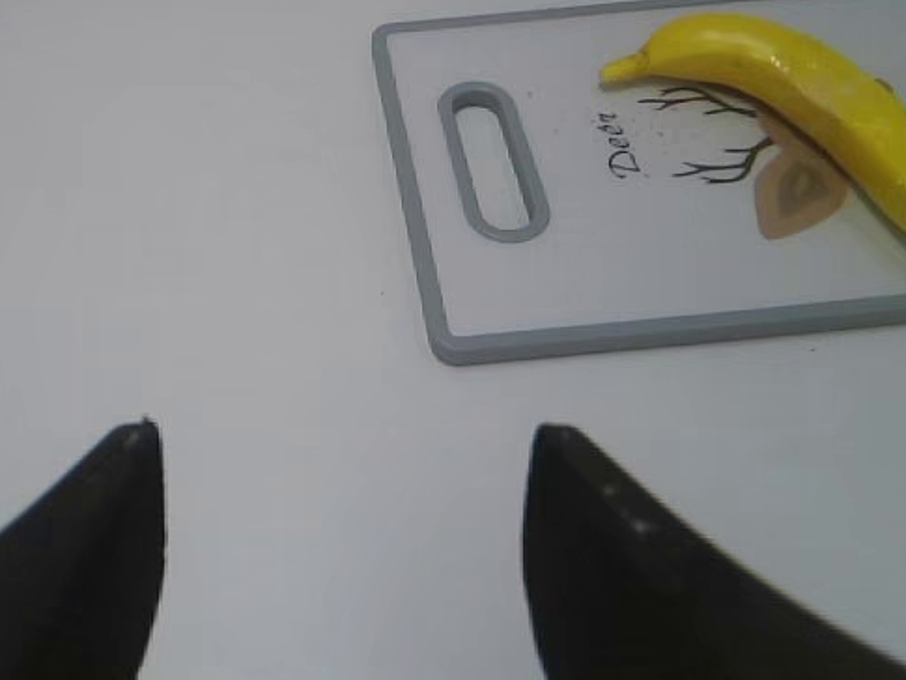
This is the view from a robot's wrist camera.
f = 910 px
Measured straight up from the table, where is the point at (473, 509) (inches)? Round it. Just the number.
0
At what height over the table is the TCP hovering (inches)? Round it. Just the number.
9
